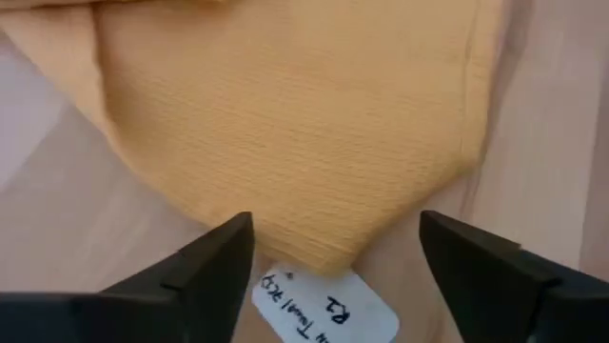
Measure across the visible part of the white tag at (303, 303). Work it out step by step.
True size: about 5.1 cm
Opposite edges: (253, 303), (385, 303)
Size in the image = 385 - 253 = 132 px
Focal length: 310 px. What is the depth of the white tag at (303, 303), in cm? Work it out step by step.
Distance = focal length * true size / size in the image = 310 * 5.1 / 132 = 12.0 cm
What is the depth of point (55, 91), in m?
0.152
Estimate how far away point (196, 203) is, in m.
0.128
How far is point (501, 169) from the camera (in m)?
0.137
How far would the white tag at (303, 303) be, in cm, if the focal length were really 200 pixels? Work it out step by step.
Distance = focal length * true size / size in the image = 200 * 5.1 / 132 = 7.7 cm
